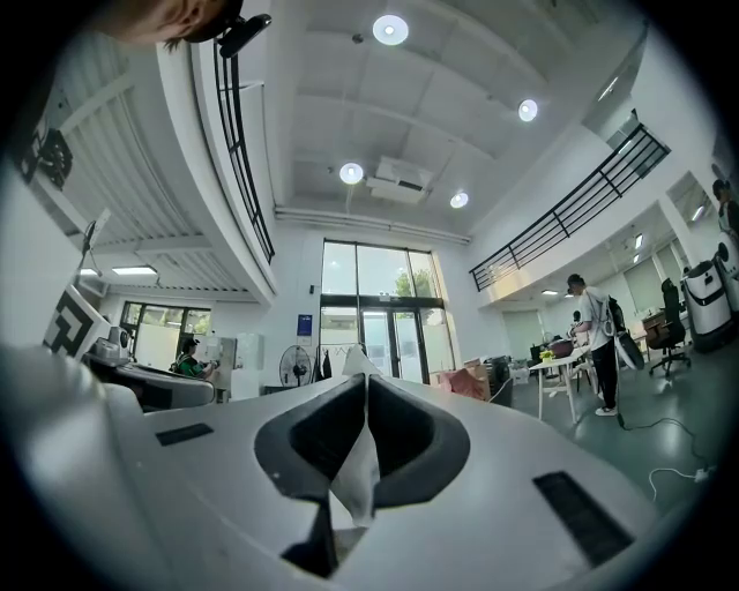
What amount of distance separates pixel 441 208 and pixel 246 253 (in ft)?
18.867

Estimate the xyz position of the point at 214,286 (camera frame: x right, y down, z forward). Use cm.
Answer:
(-330.0, -12.4, 299.7)

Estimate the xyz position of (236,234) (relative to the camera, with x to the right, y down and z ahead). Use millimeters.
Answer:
(-1583, -685, 1726)

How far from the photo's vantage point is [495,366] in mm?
3310

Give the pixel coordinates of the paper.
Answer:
(355,468)

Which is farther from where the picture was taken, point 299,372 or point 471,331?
point 471,331

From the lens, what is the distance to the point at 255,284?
250.1 centimetres

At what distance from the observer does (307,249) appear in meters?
4.172

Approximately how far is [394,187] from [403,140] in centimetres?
124.6

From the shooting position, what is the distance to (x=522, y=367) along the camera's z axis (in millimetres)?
3642

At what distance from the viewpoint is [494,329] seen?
182.53 inches

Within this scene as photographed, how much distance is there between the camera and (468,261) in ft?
17.818

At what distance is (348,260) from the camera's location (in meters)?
4.675

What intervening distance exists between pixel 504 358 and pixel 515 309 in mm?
2691

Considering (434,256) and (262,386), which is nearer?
(262,386)

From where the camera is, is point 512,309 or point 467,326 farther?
point 512,309

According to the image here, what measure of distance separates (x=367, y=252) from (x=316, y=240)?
146.4cm

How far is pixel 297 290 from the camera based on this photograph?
371.8 centimetres
